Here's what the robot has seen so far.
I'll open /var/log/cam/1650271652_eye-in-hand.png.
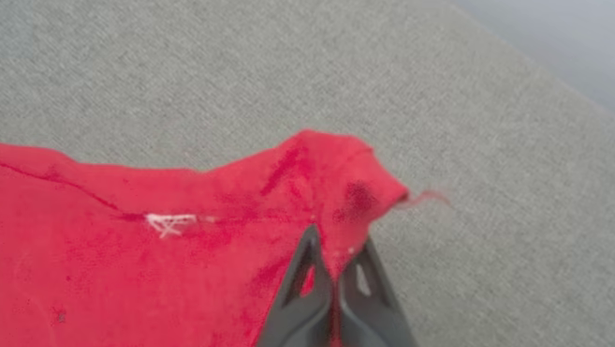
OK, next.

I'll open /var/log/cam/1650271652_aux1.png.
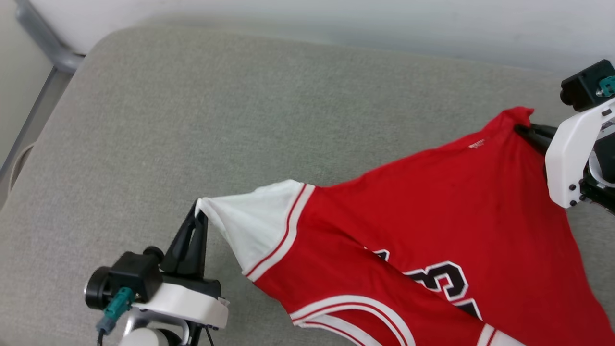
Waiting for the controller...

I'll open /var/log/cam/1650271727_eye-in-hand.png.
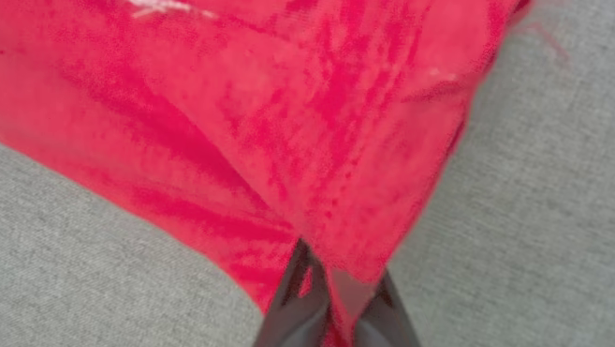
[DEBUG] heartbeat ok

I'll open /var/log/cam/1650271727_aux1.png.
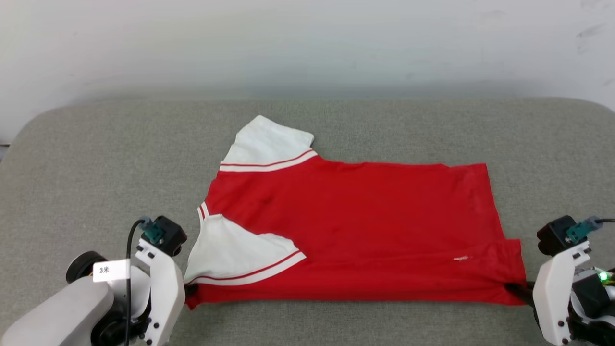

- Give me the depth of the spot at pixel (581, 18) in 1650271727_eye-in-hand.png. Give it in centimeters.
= 13.9
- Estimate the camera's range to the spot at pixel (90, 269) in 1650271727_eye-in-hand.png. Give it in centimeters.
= 16.2
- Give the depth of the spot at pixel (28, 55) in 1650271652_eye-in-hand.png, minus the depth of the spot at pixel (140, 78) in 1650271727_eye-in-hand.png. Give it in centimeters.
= 11.2
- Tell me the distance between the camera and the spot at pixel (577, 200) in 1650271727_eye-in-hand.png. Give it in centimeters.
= 13.5
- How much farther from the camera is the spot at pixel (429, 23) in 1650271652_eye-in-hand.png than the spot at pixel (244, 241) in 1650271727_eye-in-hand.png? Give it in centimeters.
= 15.5
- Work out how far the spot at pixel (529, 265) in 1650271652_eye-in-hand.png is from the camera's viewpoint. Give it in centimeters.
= 22.2
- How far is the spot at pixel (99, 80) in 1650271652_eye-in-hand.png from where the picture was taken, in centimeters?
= 25.9
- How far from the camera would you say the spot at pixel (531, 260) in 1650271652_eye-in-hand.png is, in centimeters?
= 22.3
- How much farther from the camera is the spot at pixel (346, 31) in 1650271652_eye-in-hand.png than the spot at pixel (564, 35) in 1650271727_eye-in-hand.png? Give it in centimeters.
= 15.1
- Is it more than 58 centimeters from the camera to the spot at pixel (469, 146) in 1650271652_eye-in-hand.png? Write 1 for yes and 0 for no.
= 0
